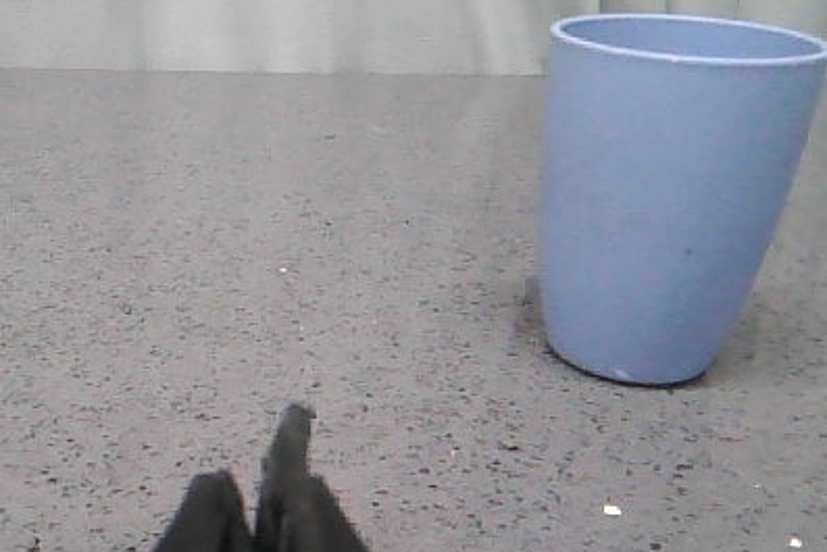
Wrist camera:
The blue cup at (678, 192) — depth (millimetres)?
I'd say 291mm.
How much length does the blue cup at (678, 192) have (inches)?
Around 4.8in long.
